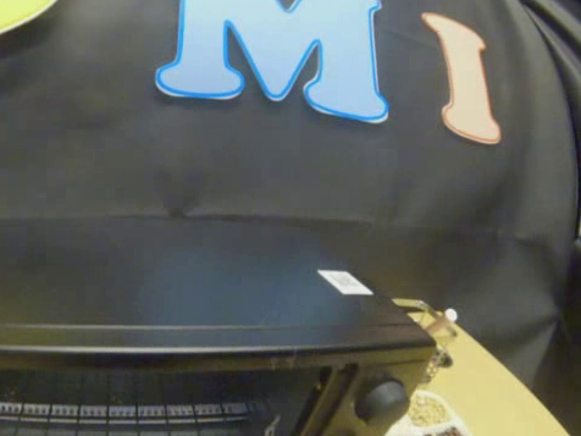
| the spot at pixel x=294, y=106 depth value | 0.52 m. |
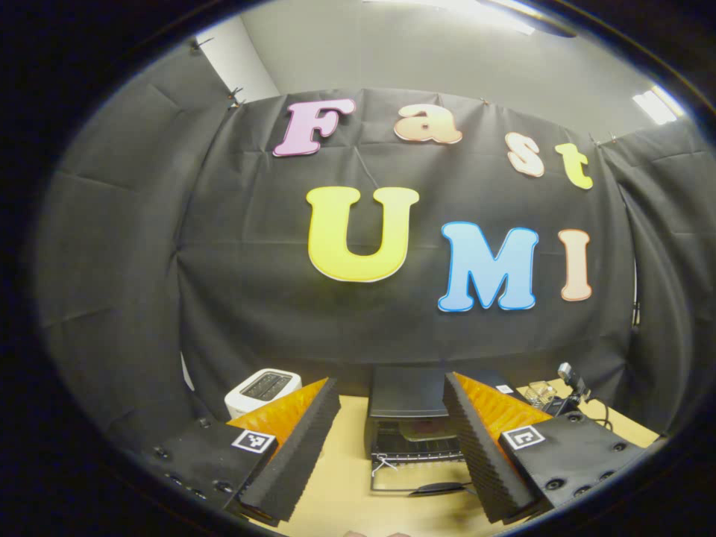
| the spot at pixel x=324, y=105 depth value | 0.76 m. |
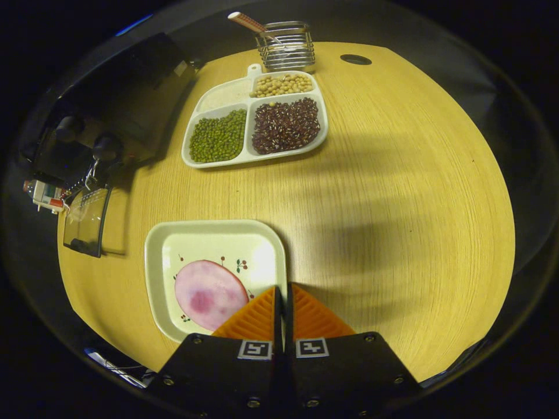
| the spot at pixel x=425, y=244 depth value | 0.12 m. |
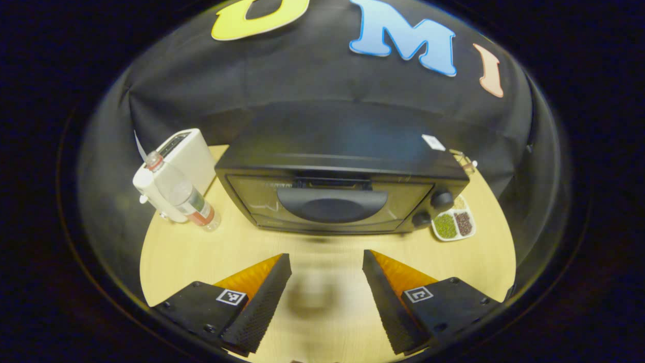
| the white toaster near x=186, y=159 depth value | 0.29 m. |
